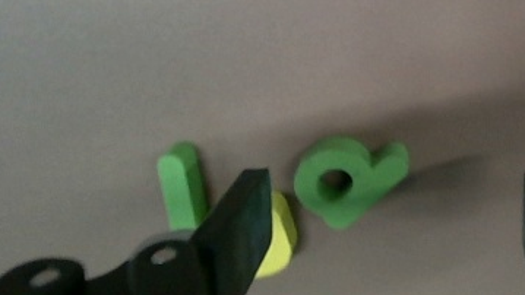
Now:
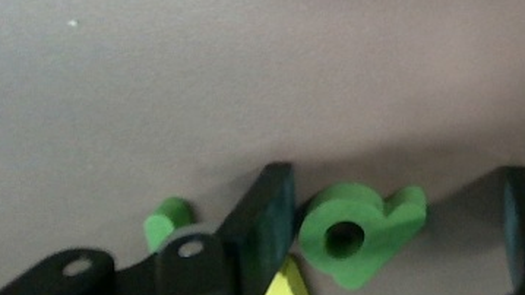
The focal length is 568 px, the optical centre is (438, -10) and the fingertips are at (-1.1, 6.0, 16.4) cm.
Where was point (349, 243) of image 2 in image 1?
[339, 188]
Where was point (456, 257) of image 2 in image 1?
[434, 206]
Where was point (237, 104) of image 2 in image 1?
[245, 62]
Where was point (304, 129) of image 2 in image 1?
[304, 87]
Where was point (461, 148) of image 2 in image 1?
[442, 111]
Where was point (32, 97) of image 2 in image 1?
[59, 45]
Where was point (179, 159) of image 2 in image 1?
[190, 108]
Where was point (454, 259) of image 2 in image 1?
[432, 207]
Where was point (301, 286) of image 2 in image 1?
[291, 223]
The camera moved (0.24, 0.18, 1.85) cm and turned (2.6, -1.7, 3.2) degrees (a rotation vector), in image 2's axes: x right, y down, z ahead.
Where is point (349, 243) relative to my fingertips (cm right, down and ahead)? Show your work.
Same point in image 1: (339, 188)
Lens distortion: small
With the camera's turn undone = (339, 188) rotated by (-2.6, 1.7, -3.2) degrees = (367, 221)
Shift in y = 221 - 243 = -22 px
Pixels from centre = 221 - (-10) = 231 px
Depth = (focal length * move down - pixels from centre * move ahead) / shift = (568 * 0.18 - 231 * 1.85) / (-22) = (102.24 - 427.35) / (-22) = -325.11 / (-22) = 14.8 cm
Right of the camera = (x - centre x) * depth / focal length = (349 - 438) * 14.8 / 568 = -2.3 cm
Down from the camera = (y - centre y) * depth / focal length = (243 - (-10)) * 14.8 / 568 = 6.6 cm
From the fingertips = (right, down, depth) - fingertips = (-2.3, 6.6, 14.8) - (-1.1, 6.0, 16.4) = (-1.2, 0.6, -1.6) cm
Between the fingers? yes
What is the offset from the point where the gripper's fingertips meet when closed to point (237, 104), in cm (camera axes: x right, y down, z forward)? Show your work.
Same point in image 1: (245, 62)
Lens distortion: small
With the camera's turn undone = (245, 62) rotated by (-2.6, 1.7, -3.2) degrees = (267, 98)
Shift in x = 267 - 237 = 30 px
Pixels from centre = 267 - 438 = -171 px
Depth = (focal length * move right - pixels from centre * move ahead) / shift = (568 * 0.24 - (-171) * 1.85) / 30 = (136.32 - (-316.35)) / 30 = 452.67 / 30 = 15.1 cm
Right of the camera = (x - centre x) * depth / focal length = (237 - 438) * 15.1 / 568 = -5.3 cm
Down from the camera = (y - centre y) * depth / focal length = (104 - (-10)) * 15.1 / 568 = 3.0 cm
From the fingertips = (right, down, depth) - fingertips = (-5.3, 3.0, 15.1) - (-1.1, 6.0, 16.4) = (-4.2, -3.0, -1.3) cm
Between the fingers? no
